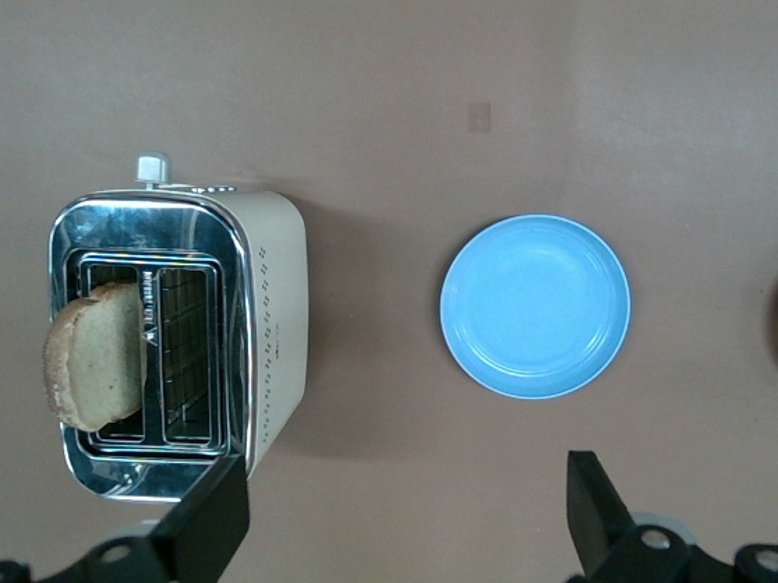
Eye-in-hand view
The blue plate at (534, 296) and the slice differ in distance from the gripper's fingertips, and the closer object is the slice.
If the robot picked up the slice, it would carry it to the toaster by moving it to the right in the frame.
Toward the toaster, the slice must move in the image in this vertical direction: up.
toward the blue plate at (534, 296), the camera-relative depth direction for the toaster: farther
